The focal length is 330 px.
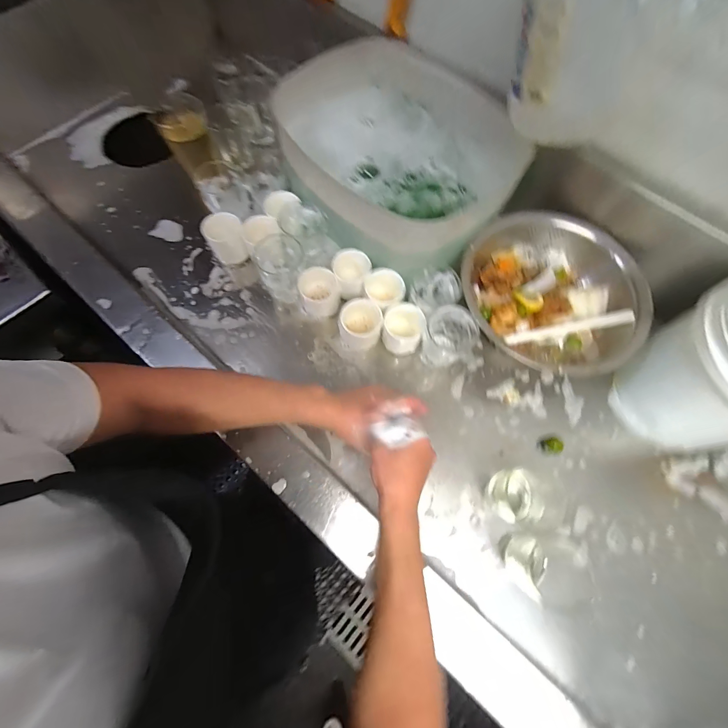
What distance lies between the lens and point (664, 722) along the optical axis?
0.41m

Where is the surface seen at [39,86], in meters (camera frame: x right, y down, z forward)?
(-0.684, -0.584, 0.695)

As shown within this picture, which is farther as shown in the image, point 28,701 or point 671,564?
point 671,564

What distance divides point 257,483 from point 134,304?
90.1 centimetres

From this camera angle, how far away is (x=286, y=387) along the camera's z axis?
432mm

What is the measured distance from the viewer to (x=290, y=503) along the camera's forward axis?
1.532 ft

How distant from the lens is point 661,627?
449mm

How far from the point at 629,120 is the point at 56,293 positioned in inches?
37.18

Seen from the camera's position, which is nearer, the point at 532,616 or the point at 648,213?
the point at 532,616

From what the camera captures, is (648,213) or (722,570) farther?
(648,213)

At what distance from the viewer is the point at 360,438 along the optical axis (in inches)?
17.80

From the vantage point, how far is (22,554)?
0.20 m

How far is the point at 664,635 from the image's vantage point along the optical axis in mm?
445

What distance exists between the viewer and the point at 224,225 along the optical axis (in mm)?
564

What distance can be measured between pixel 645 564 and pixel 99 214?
3.667ft

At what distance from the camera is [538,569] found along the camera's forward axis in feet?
1.49

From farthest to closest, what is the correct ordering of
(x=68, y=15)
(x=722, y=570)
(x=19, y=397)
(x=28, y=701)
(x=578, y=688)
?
1. (x=68, y=15)
2. (x=722, y=570)
3. (x=578, y=688)
4. (x=19, y=397)
5. (x=28, y=701)

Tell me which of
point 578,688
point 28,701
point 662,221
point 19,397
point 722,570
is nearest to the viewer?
point 28,701

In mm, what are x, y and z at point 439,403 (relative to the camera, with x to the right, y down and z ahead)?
(126, 67, 554)

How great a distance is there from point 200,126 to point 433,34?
594mm

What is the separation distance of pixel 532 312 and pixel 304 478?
1.437 feet

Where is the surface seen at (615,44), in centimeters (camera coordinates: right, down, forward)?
(27.9, -35.3, 36.5)

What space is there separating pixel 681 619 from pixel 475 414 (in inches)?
14.89
